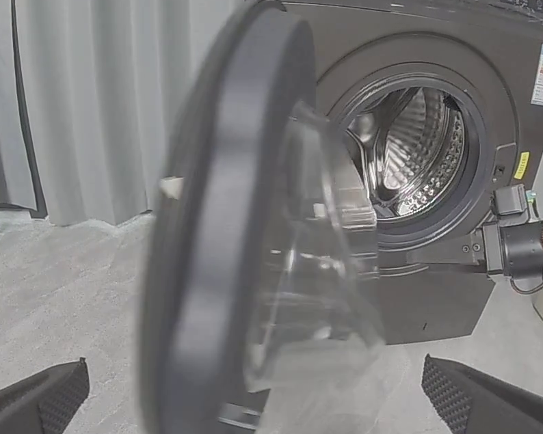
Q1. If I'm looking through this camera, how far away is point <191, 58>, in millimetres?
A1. 1023 mm

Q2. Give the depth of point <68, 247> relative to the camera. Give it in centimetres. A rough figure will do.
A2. 110 cm

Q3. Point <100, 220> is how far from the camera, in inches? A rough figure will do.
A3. 48 in

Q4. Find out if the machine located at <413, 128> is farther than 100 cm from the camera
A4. no

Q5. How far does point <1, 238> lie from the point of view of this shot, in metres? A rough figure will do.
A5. 1.09 m

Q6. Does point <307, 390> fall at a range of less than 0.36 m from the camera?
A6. no

